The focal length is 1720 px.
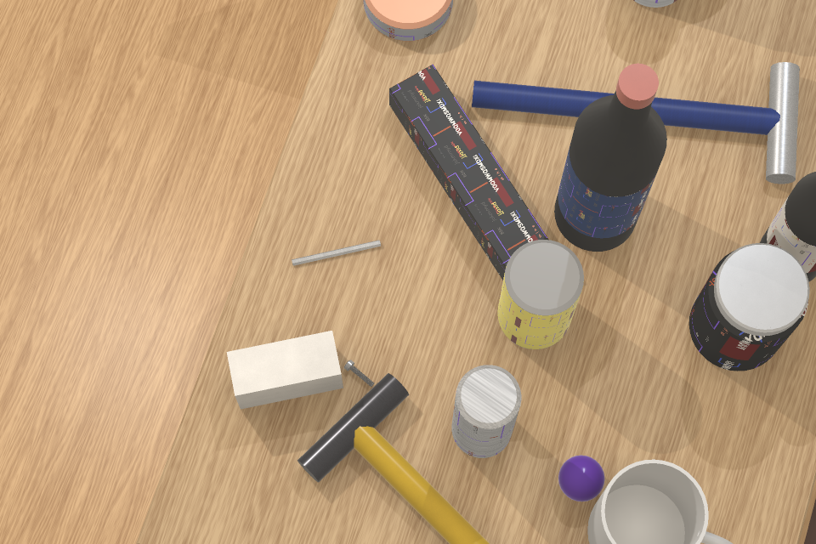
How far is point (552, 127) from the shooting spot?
62.97 inches

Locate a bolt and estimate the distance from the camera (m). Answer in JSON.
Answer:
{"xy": [359, 373], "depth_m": 1.524}

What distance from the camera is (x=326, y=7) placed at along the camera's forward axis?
247.8cm

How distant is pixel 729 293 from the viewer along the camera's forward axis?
1.42 meters

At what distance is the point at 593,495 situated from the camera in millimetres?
1473

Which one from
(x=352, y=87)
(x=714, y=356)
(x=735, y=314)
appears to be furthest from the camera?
(x=352, y=87)

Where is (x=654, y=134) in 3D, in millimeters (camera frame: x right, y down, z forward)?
(195, -109, 1365)

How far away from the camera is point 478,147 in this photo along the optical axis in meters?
1.55

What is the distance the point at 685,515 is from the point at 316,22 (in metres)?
1.20

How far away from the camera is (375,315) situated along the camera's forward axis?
1.55 meters

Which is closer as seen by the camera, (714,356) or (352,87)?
(714,356)

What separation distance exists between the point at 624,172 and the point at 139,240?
1136 millimetres

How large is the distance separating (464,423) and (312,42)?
3.822 ft

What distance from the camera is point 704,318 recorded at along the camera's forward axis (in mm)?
1471

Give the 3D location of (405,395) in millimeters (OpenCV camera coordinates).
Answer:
(-2, 108, 1508)

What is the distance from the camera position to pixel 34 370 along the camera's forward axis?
91.43 inches

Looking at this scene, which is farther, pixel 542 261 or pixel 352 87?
pixel 352 87

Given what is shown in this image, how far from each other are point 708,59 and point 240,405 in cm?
54.4

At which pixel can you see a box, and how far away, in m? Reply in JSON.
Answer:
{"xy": [464, 166], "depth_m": 1.544}
